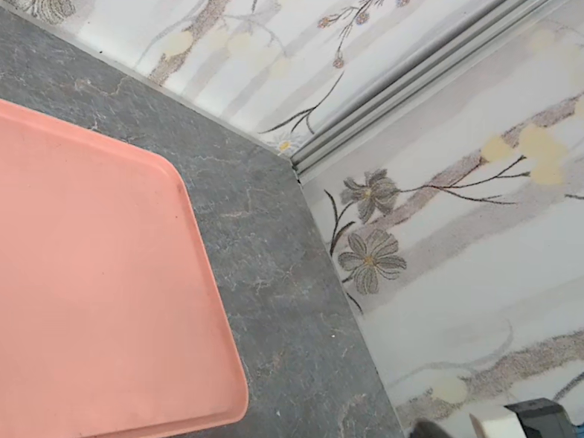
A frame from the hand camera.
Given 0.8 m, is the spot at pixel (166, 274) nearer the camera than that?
Yes
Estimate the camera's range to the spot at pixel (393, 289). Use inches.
The spot at pixel (393, 289) lies at roughly 35.3 in from the camera.
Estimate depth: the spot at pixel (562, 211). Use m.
The spot at pixel (562, 211) appears at a camera distance of 0.805 m.
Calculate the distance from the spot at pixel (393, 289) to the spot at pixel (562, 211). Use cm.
The 3D distance between the spot at pixel (393, 289) and the spot at pixel (562, 211) comes to 24.9 cm.
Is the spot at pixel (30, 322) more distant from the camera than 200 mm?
Yes
